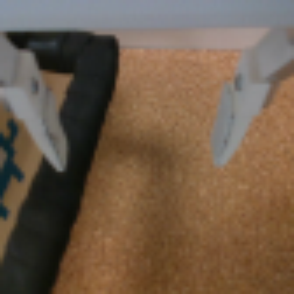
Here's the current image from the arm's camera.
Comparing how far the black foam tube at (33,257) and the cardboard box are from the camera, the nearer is the black foam tube.
